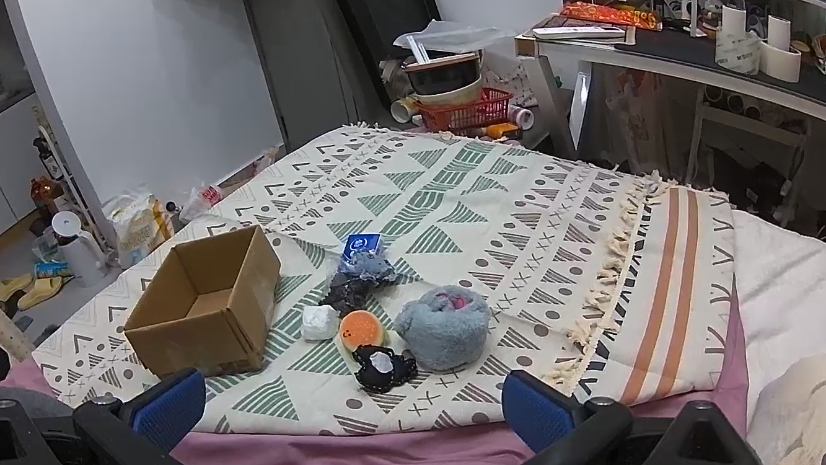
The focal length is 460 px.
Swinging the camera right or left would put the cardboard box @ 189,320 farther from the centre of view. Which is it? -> right
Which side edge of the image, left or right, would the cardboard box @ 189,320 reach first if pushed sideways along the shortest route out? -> left
